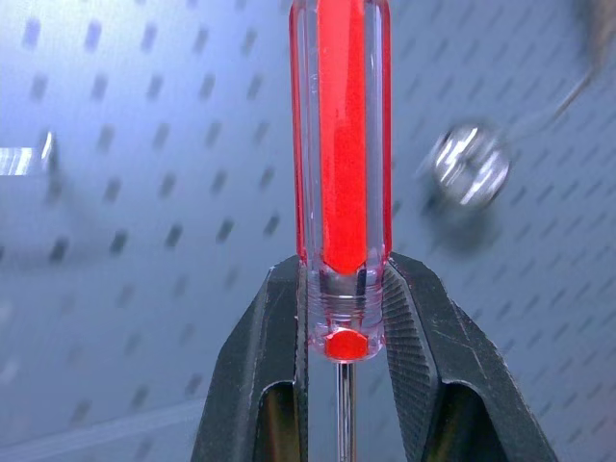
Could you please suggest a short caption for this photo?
Gripper holding a red-and-clear screwdriver
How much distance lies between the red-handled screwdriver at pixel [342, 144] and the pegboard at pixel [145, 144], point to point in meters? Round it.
0.14 m
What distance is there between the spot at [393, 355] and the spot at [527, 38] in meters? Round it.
0.28 m
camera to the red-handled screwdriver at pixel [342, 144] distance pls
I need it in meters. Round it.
0.09 m
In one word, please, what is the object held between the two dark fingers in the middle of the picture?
Screwdriver
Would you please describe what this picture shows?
A dark two-fingered gripper holds a screwdriver with a clear and red handle in front of a blurry grey perforated board with a shiny round metal object on it.
